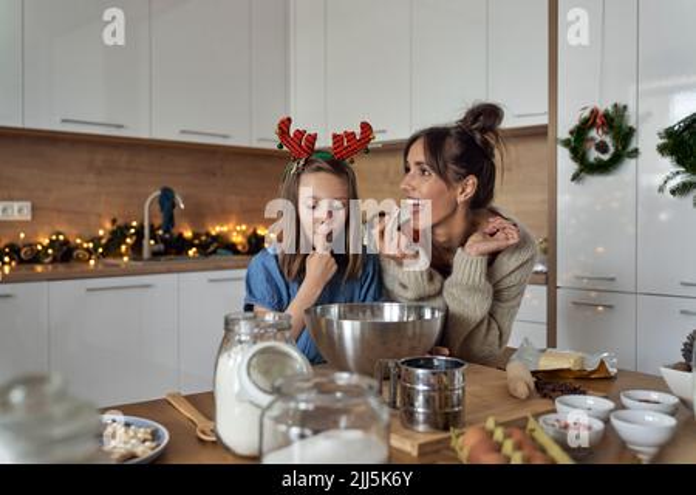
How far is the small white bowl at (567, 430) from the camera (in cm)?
68.6
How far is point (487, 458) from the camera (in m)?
0.600
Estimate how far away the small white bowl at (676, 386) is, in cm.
86.7
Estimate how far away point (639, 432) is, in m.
0.676
